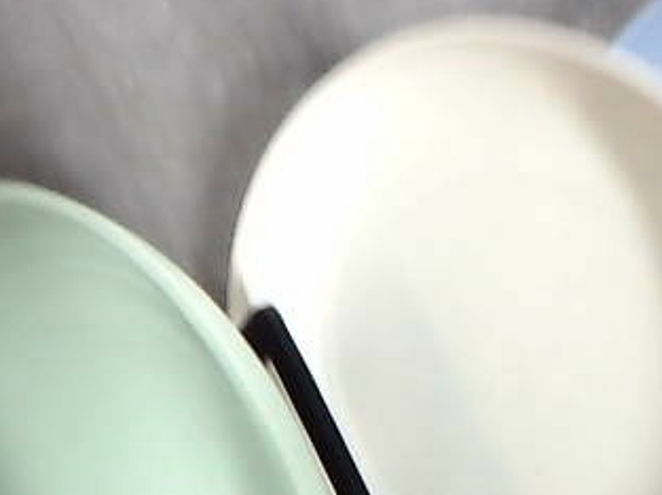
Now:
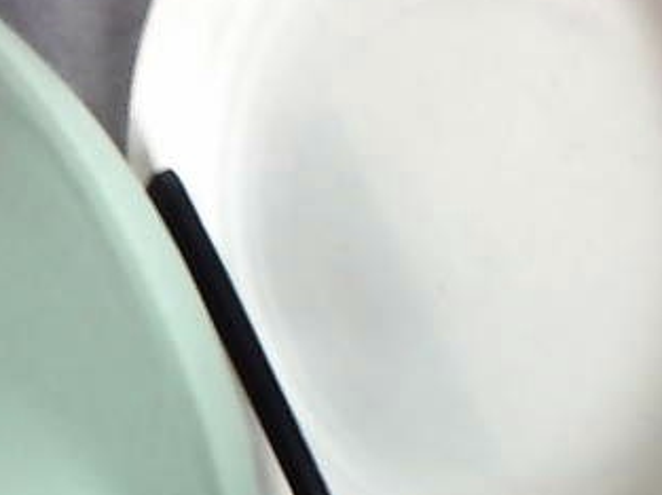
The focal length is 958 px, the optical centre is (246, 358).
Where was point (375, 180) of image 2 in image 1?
[432, 312]
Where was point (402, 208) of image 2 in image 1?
[454, 334]
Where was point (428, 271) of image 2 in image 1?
[476, 383]
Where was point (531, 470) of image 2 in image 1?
out of view
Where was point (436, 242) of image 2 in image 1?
[482, 360]
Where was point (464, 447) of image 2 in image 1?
out of view
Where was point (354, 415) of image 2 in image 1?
out of view
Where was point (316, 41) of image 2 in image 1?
[383, 207]
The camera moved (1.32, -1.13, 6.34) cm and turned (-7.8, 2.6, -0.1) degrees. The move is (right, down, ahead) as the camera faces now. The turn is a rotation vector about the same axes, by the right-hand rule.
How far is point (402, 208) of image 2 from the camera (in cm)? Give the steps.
Same point in image 1: (454, 334)
Lens distortion: small
Without the rotation = (454, 334) rotated by (7.8, -2.6, 0.1) degrees = (411, 203)
Disparity in x = 411 − 402 = 9 px, too small to triangulate
Depth by eye ≈ 24.4 cm
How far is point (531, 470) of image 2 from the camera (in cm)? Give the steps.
Same point in image 1: out of view, so can't triangulate
Depth by eye ≈ 23.2 cm
